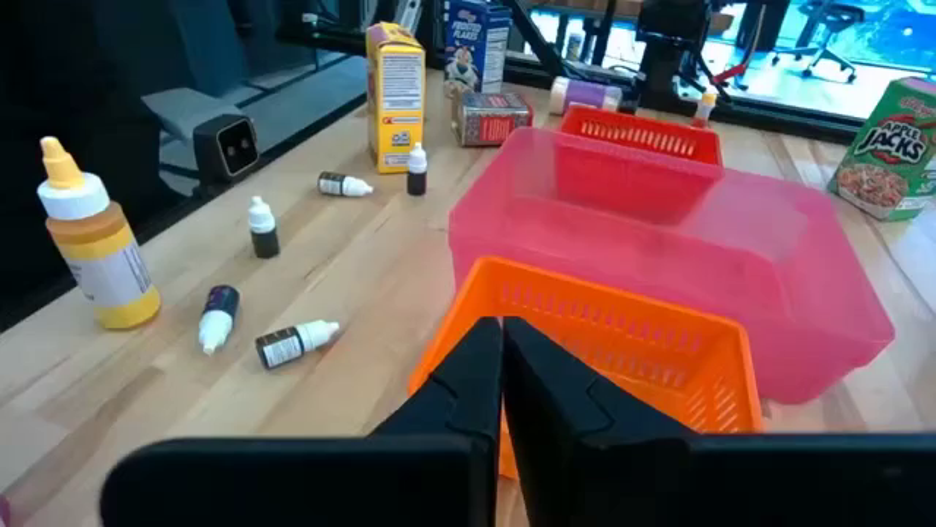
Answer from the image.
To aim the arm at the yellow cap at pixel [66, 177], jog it 21.7 cm left and 1.0 cm up.
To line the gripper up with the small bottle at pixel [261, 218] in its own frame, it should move 15.9 cm left and 3.7 cm down.
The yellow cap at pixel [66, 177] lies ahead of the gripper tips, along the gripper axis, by 14.7 cm.
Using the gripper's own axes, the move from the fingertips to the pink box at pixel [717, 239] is 21.2 cm right, 7.4 cm down and 30.4 cm forward.
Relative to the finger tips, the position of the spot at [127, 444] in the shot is lower.
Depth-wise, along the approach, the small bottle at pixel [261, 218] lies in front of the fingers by 23.7 cm.
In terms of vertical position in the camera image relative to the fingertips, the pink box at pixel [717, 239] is further up.
